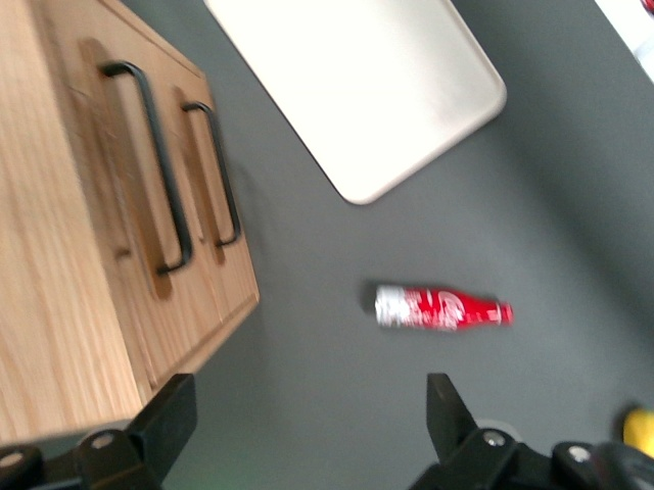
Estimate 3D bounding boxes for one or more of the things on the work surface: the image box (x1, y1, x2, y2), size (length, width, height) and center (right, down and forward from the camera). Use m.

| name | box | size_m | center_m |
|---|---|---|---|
| red bottle | [375, 286, 513, 331] | [0.191, 0.053, 0.032] | [0.165, 0.090, 0.556] |

